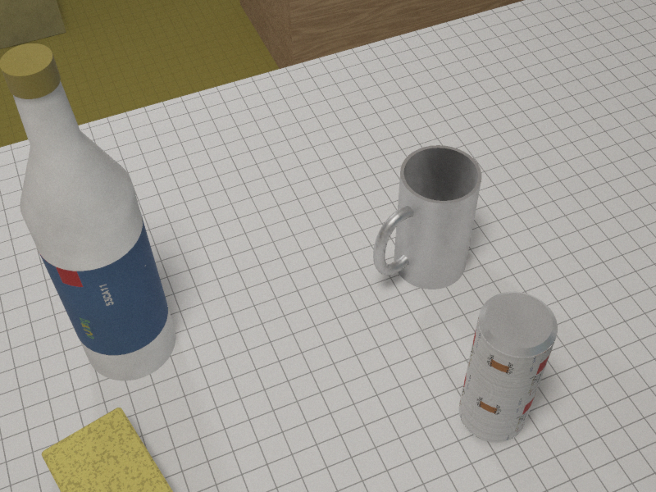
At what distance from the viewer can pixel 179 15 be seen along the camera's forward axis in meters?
2.22

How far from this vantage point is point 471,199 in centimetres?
66.0

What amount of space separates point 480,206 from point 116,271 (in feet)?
1.23

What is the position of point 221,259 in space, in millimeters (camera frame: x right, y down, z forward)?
(-98, 13, 764)

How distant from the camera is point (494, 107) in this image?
889 mm

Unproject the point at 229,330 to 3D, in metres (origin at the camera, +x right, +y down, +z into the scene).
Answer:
(-0.086, 0.073, 0.715)

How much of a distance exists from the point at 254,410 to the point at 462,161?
26.7cm

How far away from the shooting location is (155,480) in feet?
1.96

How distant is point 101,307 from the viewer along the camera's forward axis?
602 mm

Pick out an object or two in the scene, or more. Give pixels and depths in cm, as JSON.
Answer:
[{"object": "bottle", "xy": [88, 227], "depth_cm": 54.0}]

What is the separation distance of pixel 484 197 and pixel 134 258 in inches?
14.53

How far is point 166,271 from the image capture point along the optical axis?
0.76 m

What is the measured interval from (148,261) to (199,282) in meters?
0.14

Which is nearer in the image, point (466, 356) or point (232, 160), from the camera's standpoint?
point (466, 356)

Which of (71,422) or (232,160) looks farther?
(232,160)

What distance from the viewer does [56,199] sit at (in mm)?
528

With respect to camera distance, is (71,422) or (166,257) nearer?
(71,422)

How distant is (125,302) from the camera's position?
1.995 feet
